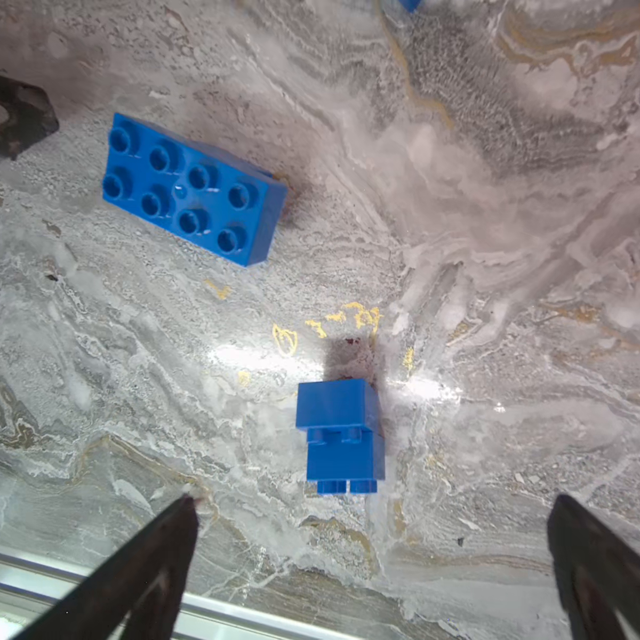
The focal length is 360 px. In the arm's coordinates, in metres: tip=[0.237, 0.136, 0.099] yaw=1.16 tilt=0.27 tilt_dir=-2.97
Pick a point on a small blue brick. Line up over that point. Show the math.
Small blue brick: pixel (336, 407)
Where the gripper would land: (397, 374)
Error right in the picture ≈ -0.024 m
Error up in the picture ≈ -0.004 m
Picture right, in the arm's axes = (cos(yaw), sin(yaw)) = (cos(1.16), sin(1.16)) = (0.399, 0.917)
Picture up, in the arm's axes = (-sin(yaw), cos(yaw)) = (-0.917, 0.399)
Move = error right × picture right + error up × picture up = -0.024 × (0.399, 0.917) + (-0.004) × (-0.917, 0.399) = (-0.006, -0.024) m
Target = tip + move = (0.237, 0.136) + (-0.006, -0.024) = (0.231, 0.112) m
Length of the move = √((-0.006)² + (-0.024)²) = 0.025 m
Lined up before moving (within 0.02 m)? 0.025 ≥ 0.02, so no
